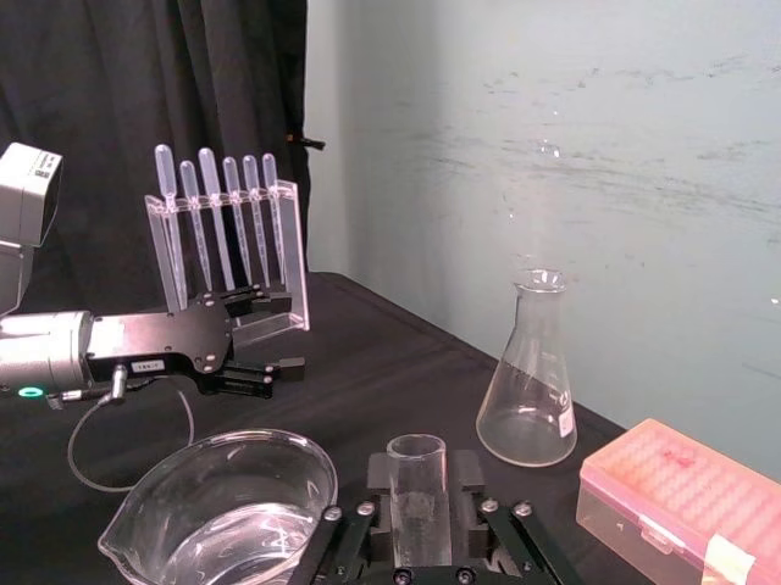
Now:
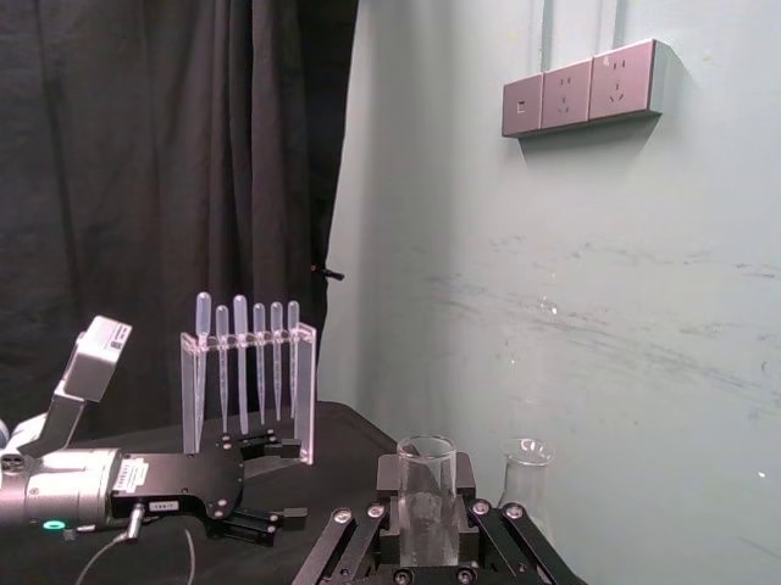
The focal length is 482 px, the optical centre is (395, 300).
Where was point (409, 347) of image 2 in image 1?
[401, 215]
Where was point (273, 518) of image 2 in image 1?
[269, 369]
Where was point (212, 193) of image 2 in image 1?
[163, 50]
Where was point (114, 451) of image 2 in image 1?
[80, 314]
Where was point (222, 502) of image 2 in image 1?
[211, 357]
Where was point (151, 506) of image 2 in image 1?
[134, 367]
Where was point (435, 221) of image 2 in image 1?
[419, 67]
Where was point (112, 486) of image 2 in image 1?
[86, 349]
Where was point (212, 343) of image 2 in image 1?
[182, 204]
